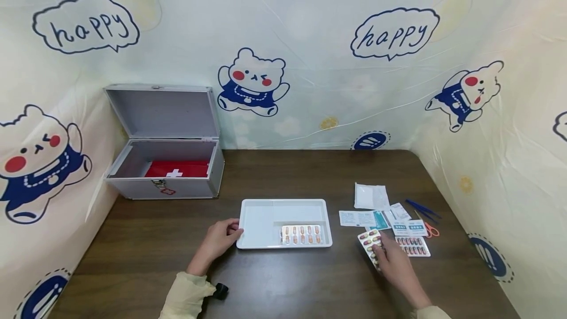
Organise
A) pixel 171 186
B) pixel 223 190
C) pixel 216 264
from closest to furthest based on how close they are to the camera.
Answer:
pixel 216 264, pixel 171 186, pixel 223 190

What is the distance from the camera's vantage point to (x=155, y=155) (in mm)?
687

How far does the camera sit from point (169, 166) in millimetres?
671

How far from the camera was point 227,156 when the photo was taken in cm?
77.4

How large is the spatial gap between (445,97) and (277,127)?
20.59 inches

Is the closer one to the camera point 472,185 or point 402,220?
point 472,185

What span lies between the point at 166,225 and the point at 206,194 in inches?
4.97

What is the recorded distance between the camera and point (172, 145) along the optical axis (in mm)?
668

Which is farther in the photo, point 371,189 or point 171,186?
point 371,189

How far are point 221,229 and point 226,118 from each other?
37.0 cm

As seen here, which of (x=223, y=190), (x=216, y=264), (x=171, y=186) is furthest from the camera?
(x=223, y=190)

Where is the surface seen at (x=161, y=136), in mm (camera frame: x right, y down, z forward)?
(-396, -76, 636)

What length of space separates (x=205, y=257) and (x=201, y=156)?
397mm

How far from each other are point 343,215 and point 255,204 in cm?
25.7

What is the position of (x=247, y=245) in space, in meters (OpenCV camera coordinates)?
(-0.111, 0.242, 0.526)

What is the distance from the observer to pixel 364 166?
756mm

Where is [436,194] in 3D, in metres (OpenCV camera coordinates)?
(0.476, 0.130, 0.681)

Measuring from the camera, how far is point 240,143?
29.35 inches

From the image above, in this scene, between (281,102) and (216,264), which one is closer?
(216,264)

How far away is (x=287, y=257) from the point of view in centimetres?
52.6

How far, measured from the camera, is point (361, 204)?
631 mm

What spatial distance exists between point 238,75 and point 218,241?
44.0 centimetres

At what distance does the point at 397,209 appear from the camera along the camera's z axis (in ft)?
2.072
